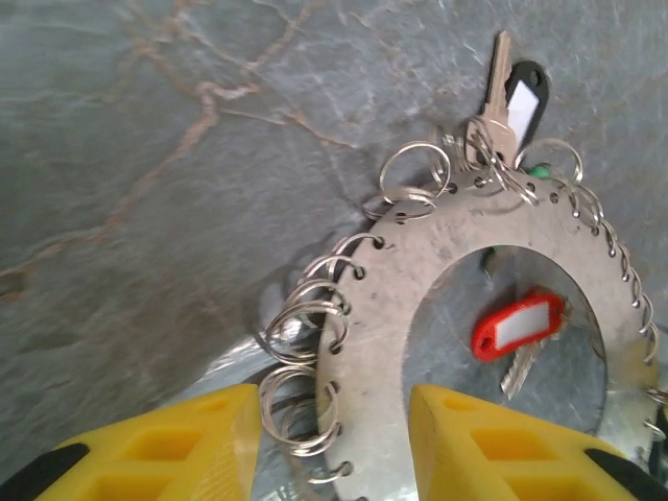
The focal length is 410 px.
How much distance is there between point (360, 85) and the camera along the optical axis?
119 millimetres

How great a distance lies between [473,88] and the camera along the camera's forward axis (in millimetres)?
148

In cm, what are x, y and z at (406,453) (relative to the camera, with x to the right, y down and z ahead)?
(2.4, 6.1, 12.4)

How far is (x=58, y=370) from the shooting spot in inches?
3.35

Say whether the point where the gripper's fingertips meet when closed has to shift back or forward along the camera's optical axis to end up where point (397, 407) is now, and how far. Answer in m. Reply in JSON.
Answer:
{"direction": "forward", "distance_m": 0.030}

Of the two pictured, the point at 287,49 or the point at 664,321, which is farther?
the point at 664,321

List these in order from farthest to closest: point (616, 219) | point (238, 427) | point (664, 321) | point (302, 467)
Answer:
point (664, 321) > point (616, 219) > point (302, 467) > point (238, 427)

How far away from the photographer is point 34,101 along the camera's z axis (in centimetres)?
7.7

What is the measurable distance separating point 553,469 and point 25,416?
9.7 centimetres

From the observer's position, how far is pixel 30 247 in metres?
0.08

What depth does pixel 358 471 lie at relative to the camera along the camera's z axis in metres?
0.12

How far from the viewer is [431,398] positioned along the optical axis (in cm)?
8.1

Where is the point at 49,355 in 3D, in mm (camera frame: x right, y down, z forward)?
(-58, 21, 84)

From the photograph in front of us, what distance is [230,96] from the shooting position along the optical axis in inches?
3.85

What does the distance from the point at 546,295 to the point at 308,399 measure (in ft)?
0.40

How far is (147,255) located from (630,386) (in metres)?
0.18

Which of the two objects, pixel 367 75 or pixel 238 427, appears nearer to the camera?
pixel 238 427

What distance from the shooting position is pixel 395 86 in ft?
0.42

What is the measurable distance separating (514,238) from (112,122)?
0.13 m

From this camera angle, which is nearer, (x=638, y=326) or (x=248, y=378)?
(x=248, y=378)

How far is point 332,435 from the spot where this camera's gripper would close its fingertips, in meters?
0.03

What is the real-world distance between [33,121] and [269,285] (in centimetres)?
6.3

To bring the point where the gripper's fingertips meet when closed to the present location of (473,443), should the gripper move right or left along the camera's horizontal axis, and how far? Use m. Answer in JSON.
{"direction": "right", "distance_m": 0.022}

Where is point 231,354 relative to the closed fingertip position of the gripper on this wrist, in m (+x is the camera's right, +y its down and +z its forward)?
(-0.027, -0.008, 0.014)

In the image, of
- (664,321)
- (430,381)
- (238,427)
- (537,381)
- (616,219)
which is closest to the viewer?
(238,427)

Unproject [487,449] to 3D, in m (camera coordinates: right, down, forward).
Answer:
(0.028, 0.035, 0.072)

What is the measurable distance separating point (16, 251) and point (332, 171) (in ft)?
0.25
